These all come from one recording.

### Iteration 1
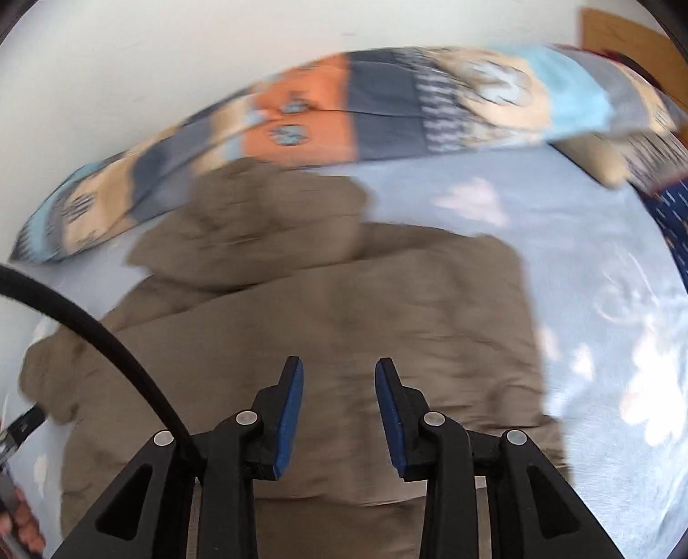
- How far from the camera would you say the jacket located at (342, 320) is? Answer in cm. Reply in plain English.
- Approximately 17.2 cm.
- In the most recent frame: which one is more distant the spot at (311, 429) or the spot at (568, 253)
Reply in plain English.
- The spot at (568, 253).
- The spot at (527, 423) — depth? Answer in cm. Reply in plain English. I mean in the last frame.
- About 11.1 cm.

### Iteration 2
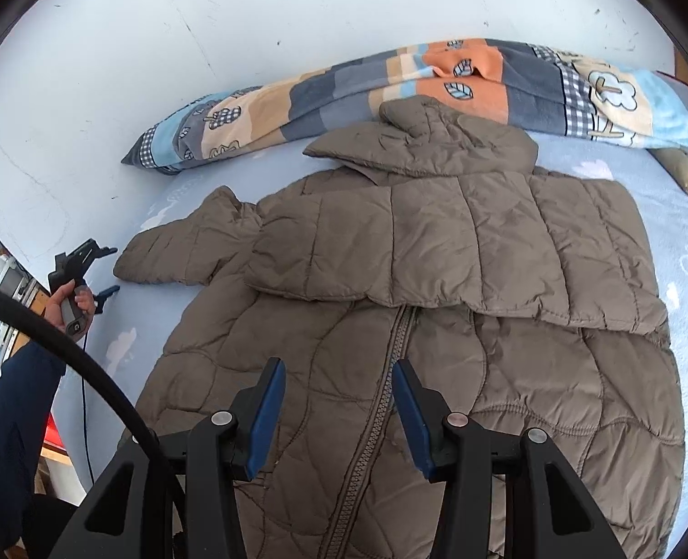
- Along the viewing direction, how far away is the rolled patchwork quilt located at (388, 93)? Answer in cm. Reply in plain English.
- I'd say 43.8 cm.
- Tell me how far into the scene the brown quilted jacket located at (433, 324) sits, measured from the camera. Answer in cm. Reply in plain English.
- Maybe 18.8 cm.
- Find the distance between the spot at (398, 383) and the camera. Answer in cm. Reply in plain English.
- Somewhere near 9.6 cm.

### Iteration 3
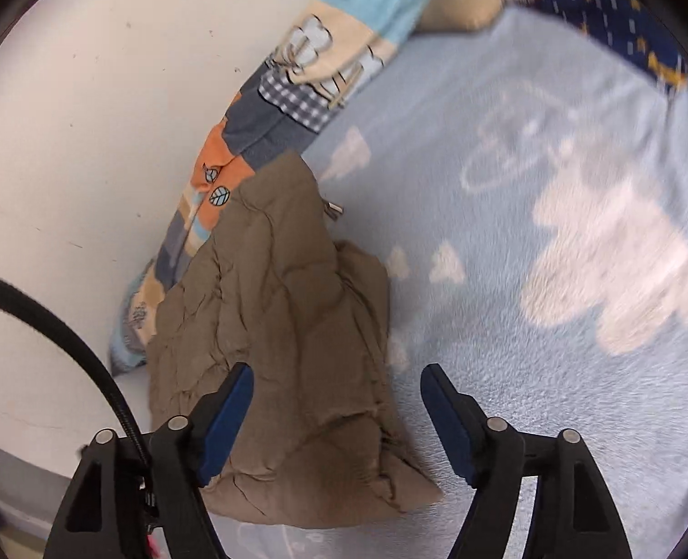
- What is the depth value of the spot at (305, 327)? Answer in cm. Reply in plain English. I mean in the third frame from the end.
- Somewhere near 17.5 cm.
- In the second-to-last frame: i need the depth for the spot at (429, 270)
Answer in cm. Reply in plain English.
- About 19.4 cm.
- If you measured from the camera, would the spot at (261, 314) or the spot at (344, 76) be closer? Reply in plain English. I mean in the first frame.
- The closer one is the spot at (261, 314).
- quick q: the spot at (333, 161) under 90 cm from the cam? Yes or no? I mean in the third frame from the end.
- Yes
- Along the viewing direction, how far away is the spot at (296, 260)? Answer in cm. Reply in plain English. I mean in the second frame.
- The depth is 24.0 cm.
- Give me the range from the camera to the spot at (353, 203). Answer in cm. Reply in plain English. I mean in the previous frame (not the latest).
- It's about 27.3 cm away.
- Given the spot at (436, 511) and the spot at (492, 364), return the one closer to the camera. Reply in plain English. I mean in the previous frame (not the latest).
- Looks like the spot at (436, 511).
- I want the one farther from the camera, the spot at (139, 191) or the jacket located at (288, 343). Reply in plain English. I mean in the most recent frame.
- My answer is the spot at (139, 191).
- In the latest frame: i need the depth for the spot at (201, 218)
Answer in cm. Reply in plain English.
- I'd estimate 51.5 cm.
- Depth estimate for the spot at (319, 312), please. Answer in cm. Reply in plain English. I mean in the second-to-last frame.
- It's about 22.6 cm away.
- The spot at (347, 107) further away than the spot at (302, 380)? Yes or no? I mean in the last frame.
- Yes
